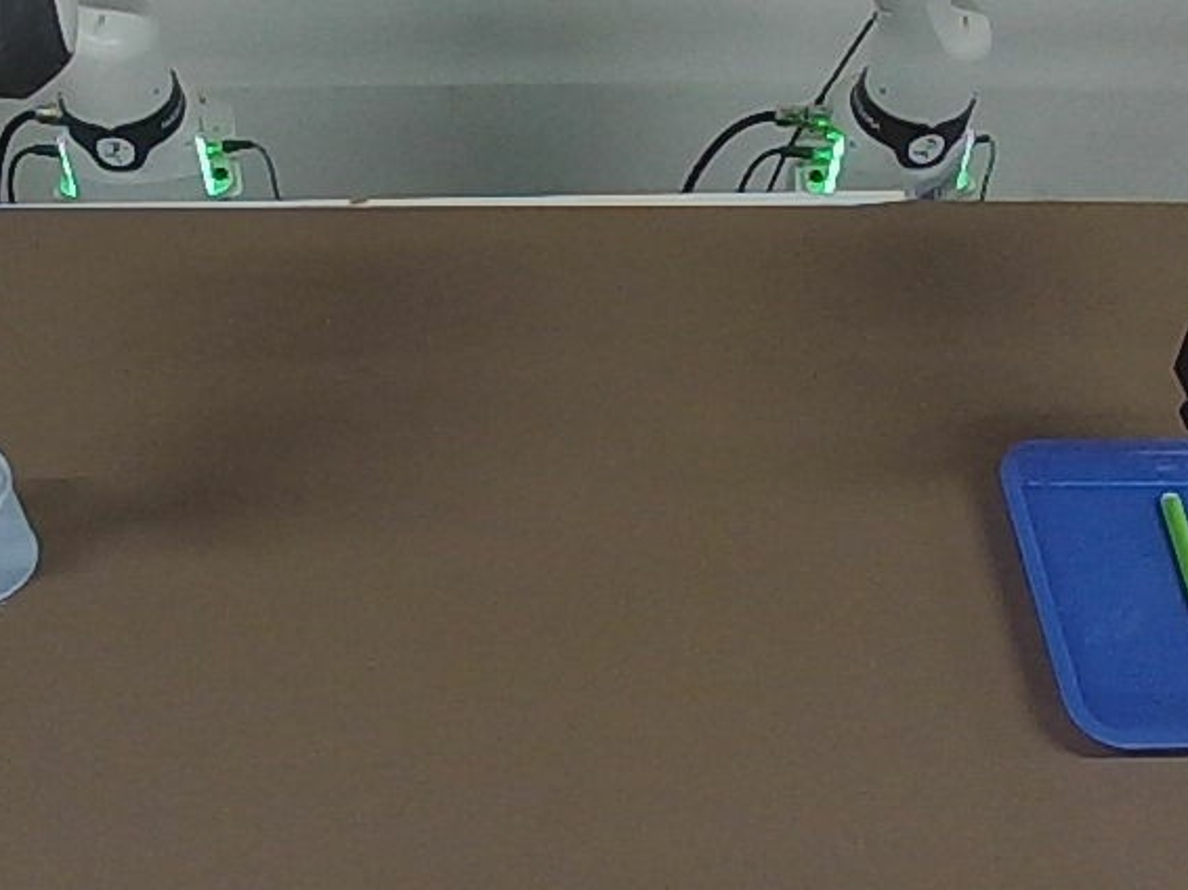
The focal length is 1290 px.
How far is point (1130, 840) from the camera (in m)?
0.89
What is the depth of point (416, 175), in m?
2.04
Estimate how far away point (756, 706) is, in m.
0.95
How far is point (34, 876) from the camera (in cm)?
87.0
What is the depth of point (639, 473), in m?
1.07
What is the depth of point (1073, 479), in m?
1.05
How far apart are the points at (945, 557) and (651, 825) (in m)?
0.33
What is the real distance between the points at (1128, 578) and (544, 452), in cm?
47.3
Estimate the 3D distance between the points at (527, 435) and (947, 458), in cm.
35.1
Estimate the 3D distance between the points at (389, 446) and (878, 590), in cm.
41.2
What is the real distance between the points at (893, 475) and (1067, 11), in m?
1.11
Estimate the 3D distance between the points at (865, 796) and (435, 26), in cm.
129.7
